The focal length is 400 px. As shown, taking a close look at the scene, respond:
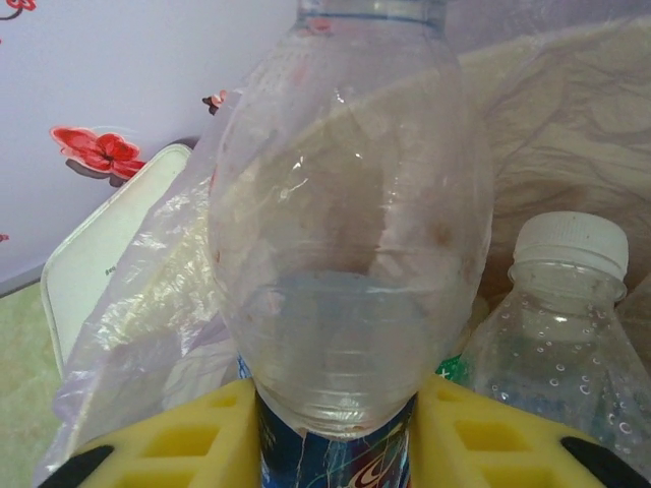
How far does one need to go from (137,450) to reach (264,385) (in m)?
0.02

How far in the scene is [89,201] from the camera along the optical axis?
20.42 inches

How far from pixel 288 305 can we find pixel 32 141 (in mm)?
459

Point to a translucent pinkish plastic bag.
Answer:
(570, 133)

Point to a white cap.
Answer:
(572, 243)

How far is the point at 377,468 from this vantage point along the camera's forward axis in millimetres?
78

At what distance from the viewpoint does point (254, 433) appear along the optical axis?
0.08 meters

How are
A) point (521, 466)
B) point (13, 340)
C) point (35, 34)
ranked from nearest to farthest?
point (521, 466) < point (35, 34) < point (13, 340)

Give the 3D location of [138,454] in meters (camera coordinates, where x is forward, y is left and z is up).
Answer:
(0.063, 0.030, -0.034)

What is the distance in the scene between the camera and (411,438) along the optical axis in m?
0.09

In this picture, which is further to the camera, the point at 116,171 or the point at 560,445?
the point at 116,171

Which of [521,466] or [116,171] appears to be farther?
[116,171]

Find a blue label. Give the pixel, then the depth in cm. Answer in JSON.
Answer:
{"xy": [334, 460], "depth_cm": 7.4}

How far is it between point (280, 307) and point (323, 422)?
23mm

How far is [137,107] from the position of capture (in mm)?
388

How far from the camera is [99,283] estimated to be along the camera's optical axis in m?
0.43

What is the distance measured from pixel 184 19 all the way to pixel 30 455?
1.967ft

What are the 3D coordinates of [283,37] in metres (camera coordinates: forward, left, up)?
(0.346, 0.040, 0.182)

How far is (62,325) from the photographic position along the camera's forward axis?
437 mm

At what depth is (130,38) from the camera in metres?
0.32
